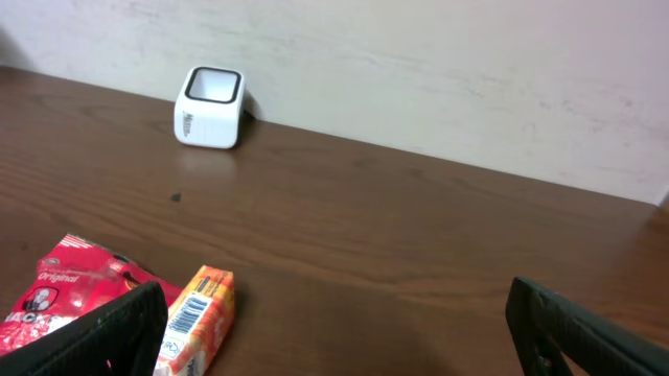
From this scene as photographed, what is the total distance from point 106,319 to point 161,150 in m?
0.440

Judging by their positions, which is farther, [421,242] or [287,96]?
[287,96]

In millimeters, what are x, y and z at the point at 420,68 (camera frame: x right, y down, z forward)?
(140, -185, 529)

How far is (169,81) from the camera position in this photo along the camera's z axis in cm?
59.5

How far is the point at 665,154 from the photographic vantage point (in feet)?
1.827

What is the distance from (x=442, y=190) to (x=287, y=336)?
326 millimetres

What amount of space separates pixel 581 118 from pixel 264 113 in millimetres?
525

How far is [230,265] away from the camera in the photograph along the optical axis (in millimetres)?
311

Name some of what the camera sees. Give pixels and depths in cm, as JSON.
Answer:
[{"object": "orange box", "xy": [193, 320], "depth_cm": 20.6}, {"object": "pale wall", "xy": [419, 63], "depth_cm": 52.5}]

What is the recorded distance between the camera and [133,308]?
7.9 centimetres

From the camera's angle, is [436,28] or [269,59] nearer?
[436,28]

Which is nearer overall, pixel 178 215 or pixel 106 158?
pixel 178 215

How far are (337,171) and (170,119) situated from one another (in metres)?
0.288

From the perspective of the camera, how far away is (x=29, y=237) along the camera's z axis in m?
0.301

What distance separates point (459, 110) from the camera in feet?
1.818

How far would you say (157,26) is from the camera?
54.8 centimetres

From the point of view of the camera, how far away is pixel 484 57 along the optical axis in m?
0.513

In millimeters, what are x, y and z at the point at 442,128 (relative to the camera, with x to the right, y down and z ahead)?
(188, -98, 573)
